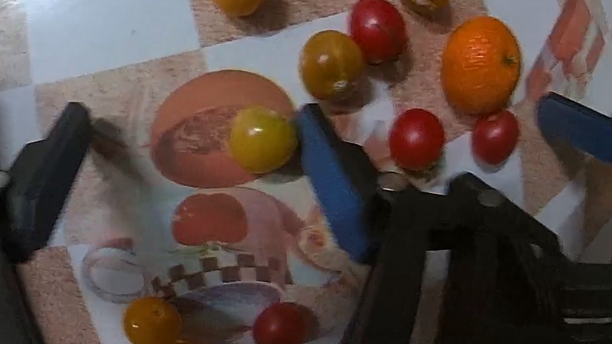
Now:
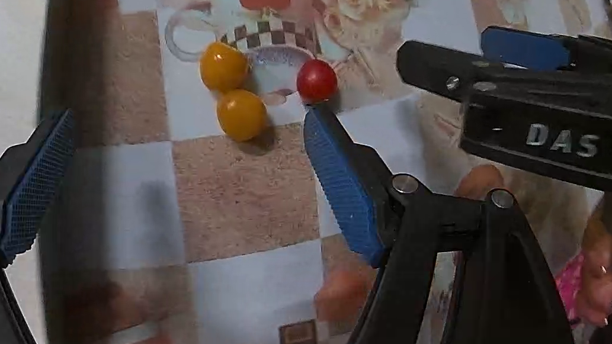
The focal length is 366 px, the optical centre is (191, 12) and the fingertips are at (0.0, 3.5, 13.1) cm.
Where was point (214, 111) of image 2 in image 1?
out of view
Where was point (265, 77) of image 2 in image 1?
[213, 316]
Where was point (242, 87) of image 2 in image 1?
[179, 338]
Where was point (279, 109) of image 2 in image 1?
out of view
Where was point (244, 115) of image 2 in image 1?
out of view
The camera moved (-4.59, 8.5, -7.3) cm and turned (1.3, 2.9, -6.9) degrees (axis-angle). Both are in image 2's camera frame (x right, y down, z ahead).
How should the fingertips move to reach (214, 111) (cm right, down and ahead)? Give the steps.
In image 1: out of view, so can't triangulate
Depth ≈ 16.6 cm
Right of the camera = (x - centre x) · depth / focal length = (214 - 191) · 16.6 / 366 = 1.0 cm
Down from the camera = (y - centre y) · depth / focal length = (111 - 12) · 16.6 / 366 = 4.5 cm
From the fingertips = (right, down, depth) - fingertips = (1.0, 4.5, 16.6) - (0.0, 3.5, 13.1) = (1.0, 1.0, 3.5) cm
Is that point where the fingertips would close? no
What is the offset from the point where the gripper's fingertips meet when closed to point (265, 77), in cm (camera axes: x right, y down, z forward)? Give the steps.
In image 1: (213, 316)
Lens distortion: too large to triangulate
Depth ≈ 17.1 cm
Right of the camera = (x - centre x) · depth / focal length = (265 - 191) · 17.1 / 366 = 3.5 cm
Down from the camera = (y - centre y) · depth / focal length = (77 - 12) · 17.1 / 366 = 3.0 cm
From the fingertips = (right, down, depth) - fingertips = (3.5, 3.0, 17.1) - (0.0, 3.5, 13.1) = (3.5, -0.5, 4.0) cm
Is that point where the fingertips would close? no
